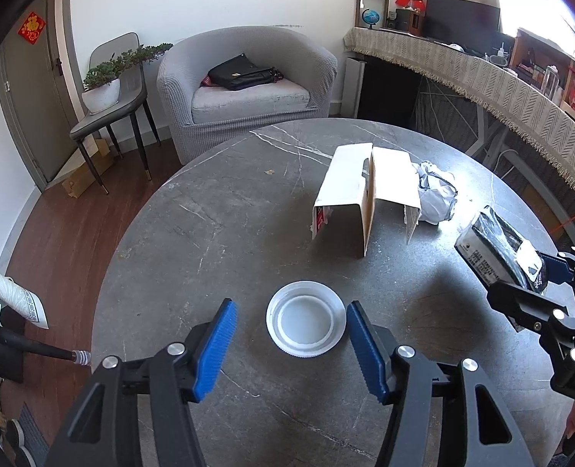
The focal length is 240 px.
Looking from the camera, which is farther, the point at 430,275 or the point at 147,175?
the point at 147,175

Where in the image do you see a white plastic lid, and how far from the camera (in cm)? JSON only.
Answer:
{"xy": [306, 324], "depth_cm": 11.6}

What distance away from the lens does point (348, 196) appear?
0.12 m

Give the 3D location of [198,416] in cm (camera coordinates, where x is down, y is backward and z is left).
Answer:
(9.0, -8.4, 4.5)

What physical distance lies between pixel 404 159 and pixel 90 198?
1.50 meters

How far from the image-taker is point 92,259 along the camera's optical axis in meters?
0.74

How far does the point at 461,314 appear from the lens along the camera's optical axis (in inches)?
4.55

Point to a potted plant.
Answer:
(104, 90)

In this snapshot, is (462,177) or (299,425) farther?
(462,177)

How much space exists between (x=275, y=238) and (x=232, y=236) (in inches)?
1.14

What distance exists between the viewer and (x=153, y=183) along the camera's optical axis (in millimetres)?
1031

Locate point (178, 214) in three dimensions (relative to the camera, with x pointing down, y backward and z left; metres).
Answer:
(-0.015, -0.169, 0.084)

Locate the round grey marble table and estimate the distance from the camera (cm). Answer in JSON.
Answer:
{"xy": [222, 228], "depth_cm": 16.1}

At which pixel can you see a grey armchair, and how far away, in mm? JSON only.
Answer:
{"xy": [249, 87], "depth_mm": 883}

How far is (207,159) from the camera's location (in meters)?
0.22

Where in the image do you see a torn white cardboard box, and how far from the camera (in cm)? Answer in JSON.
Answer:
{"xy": [366, 190], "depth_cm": 12.7}

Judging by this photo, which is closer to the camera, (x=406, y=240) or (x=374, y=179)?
(x=374, y=179)

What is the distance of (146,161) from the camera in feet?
3.23

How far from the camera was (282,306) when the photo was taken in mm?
119

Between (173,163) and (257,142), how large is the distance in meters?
1.11

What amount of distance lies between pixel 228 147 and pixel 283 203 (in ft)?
0.35

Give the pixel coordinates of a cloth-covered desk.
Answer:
[502, 83]

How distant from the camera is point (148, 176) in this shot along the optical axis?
3.408 feet
